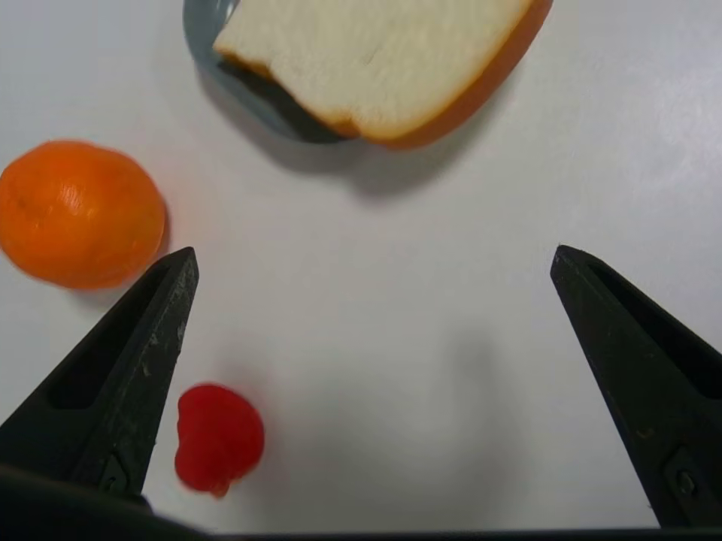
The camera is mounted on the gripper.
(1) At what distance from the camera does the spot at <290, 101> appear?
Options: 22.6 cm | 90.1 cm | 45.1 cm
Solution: 22.6 cm
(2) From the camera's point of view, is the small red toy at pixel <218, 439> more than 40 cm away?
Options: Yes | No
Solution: No
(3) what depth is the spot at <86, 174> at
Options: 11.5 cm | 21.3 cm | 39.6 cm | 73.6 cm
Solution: 21.3 cm
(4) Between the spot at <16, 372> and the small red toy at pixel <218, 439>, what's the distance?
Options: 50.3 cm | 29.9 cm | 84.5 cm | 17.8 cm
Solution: 17.8 cm
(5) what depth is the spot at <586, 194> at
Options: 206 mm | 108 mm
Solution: 206 mm
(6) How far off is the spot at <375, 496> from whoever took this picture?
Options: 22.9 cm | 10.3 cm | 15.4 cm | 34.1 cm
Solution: 22.9 cm
